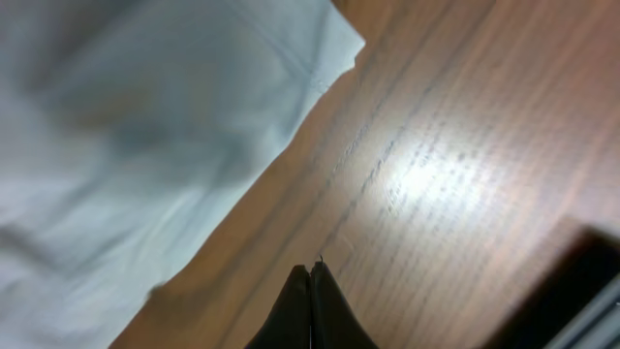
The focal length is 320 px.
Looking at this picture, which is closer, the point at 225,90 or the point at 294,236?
the point at 225,90

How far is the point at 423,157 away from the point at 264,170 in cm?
7.0

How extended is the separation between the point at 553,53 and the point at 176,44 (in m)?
0.145

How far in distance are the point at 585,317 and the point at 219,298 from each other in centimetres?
19.0

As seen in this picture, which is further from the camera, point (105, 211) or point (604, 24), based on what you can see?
point (105, 211)

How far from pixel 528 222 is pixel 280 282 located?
12.7 cm

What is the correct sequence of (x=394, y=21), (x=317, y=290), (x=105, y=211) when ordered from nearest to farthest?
(x=317, y=290) < (x=394, y=21) < (x=105, y=211)

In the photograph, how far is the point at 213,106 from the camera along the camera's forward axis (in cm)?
12.7

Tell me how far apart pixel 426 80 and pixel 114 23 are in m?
0.120

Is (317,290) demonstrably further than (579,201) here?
No

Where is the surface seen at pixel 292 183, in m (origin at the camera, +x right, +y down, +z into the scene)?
(-0.007, 0.005, 0.141)

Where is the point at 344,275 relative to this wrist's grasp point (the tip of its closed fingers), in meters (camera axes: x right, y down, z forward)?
(0.019, 0.018, 0.068)

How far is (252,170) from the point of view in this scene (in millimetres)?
138

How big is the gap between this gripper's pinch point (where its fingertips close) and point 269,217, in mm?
58

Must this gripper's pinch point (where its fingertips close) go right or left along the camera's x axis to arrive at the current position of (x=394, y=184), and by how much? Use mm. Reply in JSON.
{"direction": "right", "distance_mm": 40}

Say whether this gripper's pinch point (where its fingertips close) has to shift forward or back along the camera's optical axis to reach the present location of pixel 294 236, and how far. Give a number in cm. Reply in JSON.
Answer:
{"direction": "forward", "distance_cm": 5.7}

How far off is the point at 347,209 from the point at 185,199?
2.93 inches

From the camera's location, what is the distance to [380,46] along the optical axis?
0.391 feet

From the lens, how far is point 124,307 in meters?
0.168

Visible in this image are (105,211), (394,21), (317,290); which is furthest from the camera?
(105,211)

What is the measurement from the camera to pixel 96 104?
125mm

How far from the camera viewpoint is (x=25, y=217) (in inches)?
5.70

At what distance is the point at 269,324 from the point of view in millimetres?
61

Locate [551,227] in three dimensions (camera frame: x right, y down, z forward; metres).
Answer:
(0.120, 0.027, 0.153)

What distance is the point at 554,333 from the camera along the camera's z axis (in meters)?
0.168

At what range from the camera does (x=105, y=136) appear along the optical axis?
0.131 metres

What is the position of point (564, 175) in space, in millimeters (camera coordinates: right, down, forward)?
(118, 1, 142)
